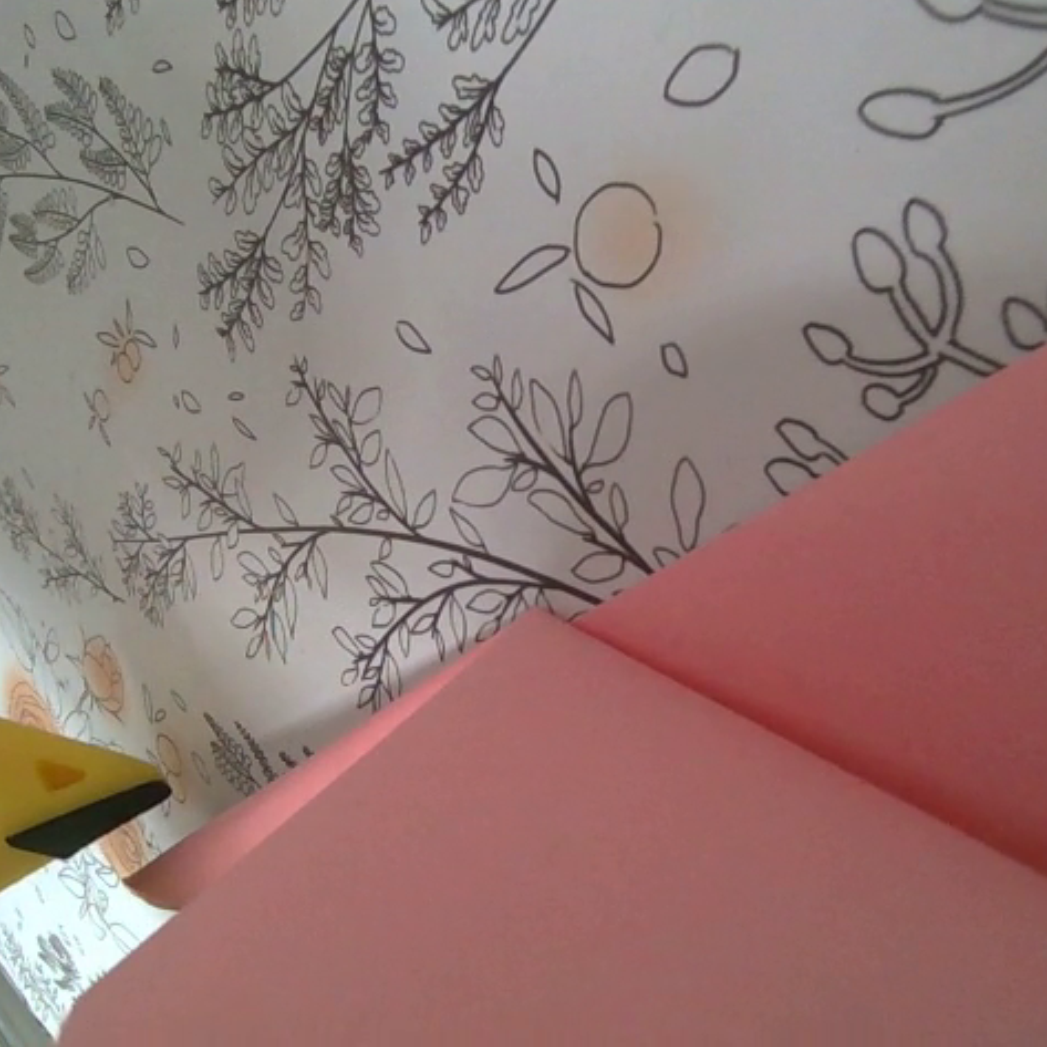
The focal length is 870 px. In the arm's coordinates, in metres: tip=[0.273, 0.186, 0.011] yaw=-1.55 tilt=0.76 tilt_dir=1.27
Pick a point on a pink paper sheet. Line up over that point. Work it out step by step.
Pink paper sheet: at (494, 926)
Where the gripper would land: (545, 833)
Offset right in the image ≈ 0.020 m (measured in the arm's xy plane; from this camera angle, the point appears left of the landing spot)
Offset up in the image ≈ 0.017 m (measured in the arm's xy plane; from this camera angle, the point appears below the landing spot)
Image right, in the arm's axes = (cos(yaw), sin(yaw)) = (cos(-1.55), sin(-1.55)) = (0.021, -1.000)
Image up, in the arm's axes = (-sin(yaw), cos(yaw)) = (1.000, 0.021)
Move = offset right · image right + offset up · image up = 0.020 · (0.021, -1.000) + 0.017 · (1.000, 0.021) = (0.017, -0.020) m
Goal = tip + move = (0.273, 0.186) + (0.017, -0.020) = (0.290, 0.166) m
Distance to move = √(0.017² + (-0.020)²) = 0.026 m
Lined up to begin with (within 0.02 m)? 0.026 ≥ 0.02, so no
